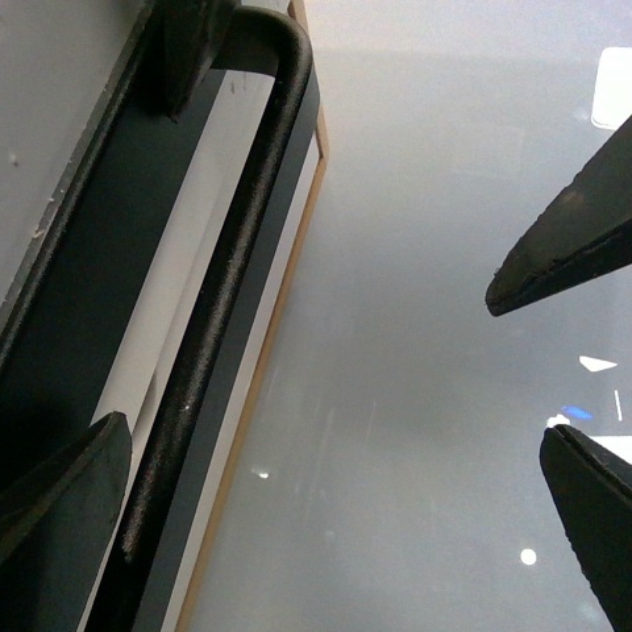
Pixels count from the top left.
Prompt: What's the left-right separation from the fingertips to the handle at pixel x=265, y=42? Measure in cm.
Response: 1.4 cm left, roughly.

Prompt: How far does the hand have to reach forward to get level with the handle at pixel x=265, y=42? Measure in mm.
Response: Estimated 57 mm.

